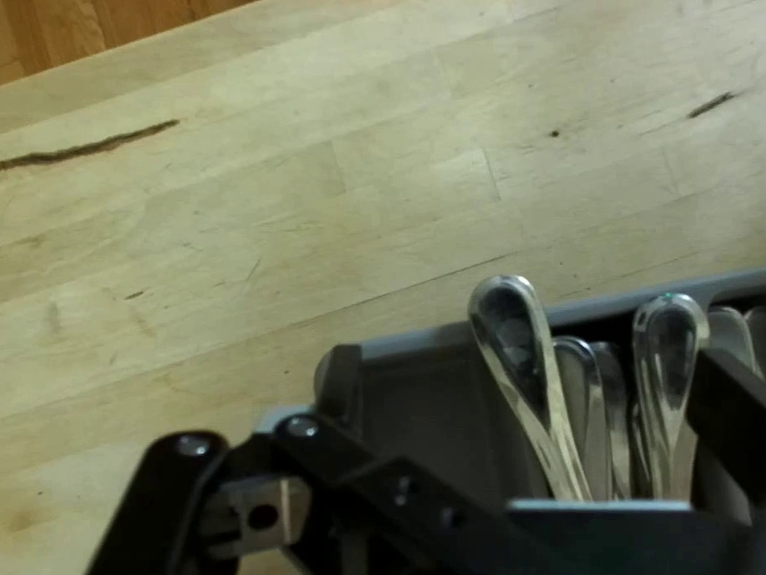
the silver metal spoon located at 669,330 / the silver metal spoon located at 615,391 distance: 1.1 inches
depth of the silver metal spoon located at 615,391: 8.3 inches
